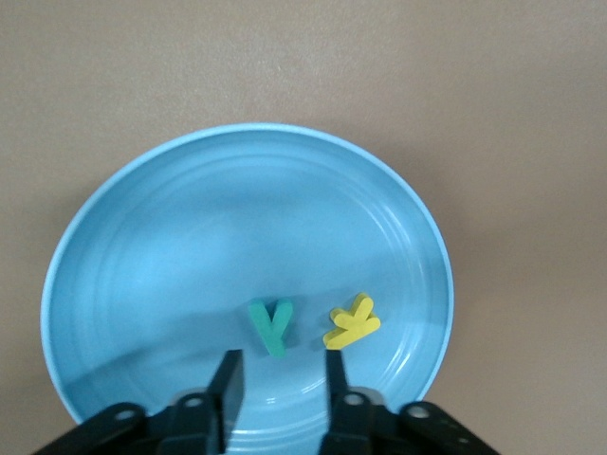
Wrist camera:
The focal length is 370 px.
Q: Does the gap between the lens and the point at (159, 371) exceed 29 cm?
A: no
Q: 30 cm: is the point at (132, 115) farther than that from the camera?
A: no
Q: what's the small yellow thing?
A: it looks like a letter k.
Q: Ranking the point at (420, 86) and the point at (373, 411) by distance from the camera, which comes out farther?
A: the point at (420, 86)
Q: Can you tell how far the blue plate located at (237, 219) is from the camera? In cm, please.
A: 18.0 cm
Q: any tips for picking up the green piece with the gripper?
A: close the jaws gently across its narrow stem, staying clear of the plate's surface.
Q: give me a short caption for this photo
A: two foam-like letters on a blue plate
